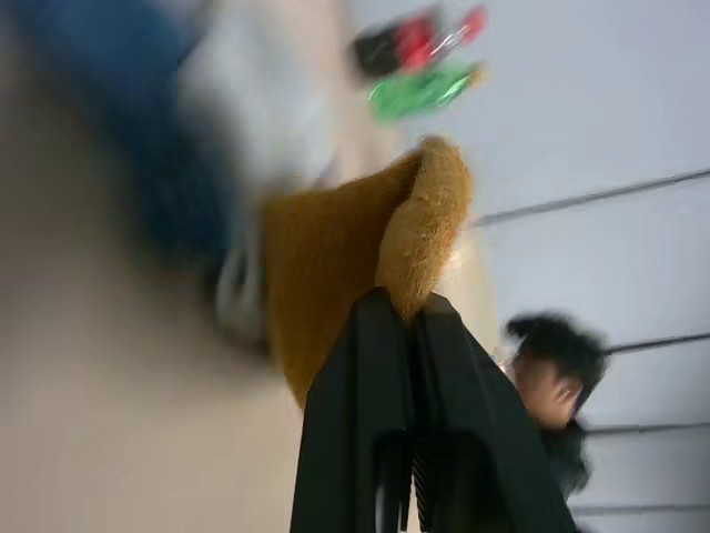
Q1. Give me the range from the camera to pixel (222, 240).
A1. 5.6 in

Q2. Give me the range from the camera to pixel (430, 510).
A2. 2.6 in

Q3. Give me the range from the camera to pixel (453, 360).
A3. 2.6 in

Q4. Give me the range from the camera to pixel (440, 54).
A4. 20.5 in

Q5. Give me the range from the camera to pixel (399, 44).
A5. 20.3 in

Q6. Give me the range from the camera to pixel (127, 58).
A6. 4.7 in

